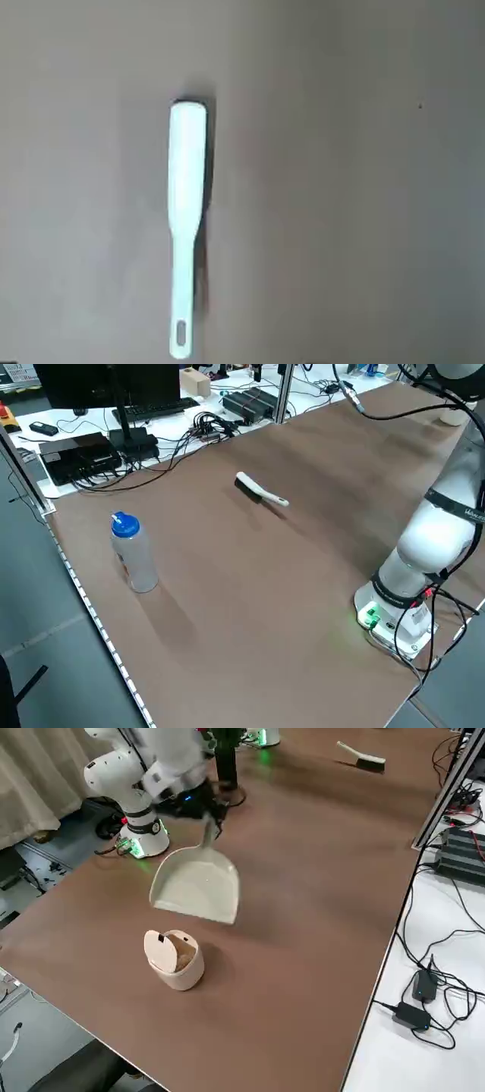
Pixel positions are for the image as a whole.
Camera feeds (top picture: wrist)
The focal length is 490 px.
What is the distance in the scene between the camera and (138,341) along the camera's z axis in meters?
0.588

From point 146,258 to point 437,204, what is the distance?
35.7cm

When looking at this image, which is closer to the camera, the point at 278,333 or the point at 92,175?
the point at 92,175

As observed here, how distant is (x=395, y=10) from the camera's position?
0.582 metres

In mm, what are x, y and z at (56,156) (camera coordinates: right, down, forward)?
(-220, -30, 557)

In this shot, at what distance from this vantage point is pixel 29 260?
565mm

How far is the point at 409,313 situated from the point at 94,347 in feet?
1.308

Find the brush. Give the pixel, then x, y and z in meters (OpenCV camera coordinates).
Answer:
[185,223], at (-0.064, 0.047, 0.533)

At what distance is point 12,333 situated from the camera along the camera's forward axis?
1.874ft

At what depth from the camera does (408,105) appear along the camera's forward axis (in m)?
0.593

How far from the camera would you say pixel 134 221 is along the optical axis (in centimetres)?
57.4

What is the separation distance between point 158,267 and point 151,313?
0.060 metres

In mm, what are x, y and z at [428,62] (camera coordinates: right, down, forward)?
(212, -136, 591)

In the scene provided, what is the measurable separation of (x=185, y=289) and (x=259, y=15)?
32.1 centimetres

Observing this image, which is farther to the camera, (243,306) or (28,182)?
(243,306)

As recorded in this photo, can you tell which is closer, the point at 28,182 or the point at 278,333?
the point at 28,182

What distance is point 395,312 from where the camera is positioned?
2.022ft

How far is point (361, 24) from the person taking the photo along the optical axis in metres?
0.579
